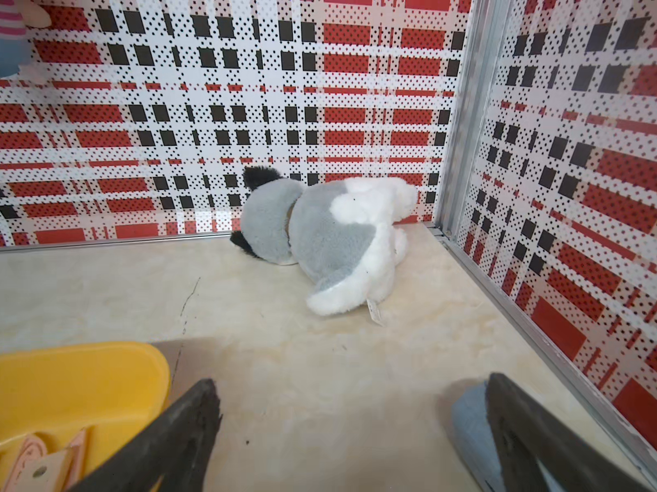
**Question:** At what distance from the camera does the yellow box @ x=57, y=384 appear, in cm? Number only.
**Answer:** 22.3

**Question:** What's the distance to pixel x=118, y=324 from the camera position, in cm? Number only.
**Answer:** 32.1

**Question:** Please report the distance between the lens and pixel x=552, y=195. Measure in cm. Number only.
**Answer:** 30.9

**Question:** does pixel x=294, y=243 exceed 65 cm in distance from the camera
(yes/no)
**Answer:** no

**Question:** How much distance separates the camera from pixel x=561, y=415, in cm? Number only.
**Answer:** 22.5

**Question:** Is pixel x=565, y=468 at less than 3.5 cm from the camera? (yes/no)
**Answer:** no

